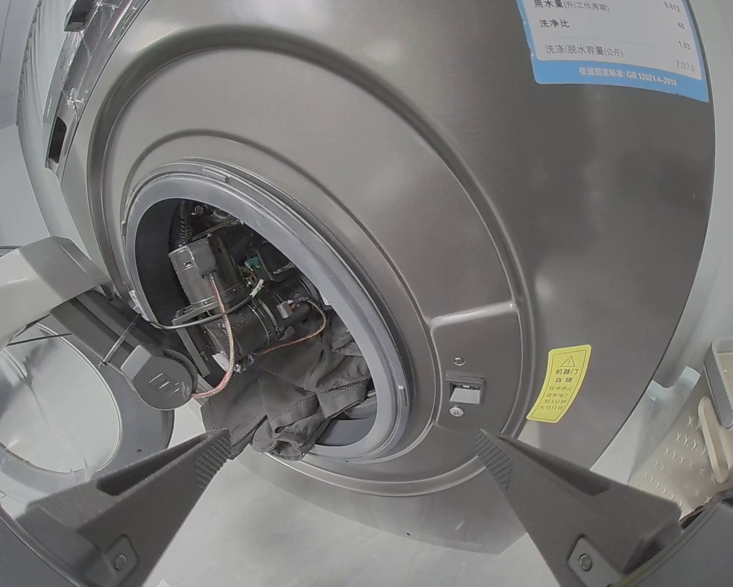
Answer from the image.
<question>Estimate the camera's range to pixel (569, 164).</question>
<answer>0.066m</answer>
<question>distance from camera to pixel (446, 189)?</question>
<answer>0.089m</answer>
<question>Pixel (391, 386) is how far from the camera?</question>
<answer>0.156m</answer>
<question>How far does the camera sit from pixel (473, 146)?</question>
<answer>0.076m</answer>
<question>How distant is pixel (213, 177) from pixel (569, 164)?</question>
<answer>0.159m</answer>
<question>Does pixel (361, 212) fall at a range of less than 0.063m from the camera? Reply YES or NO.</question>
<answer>NO</answer>
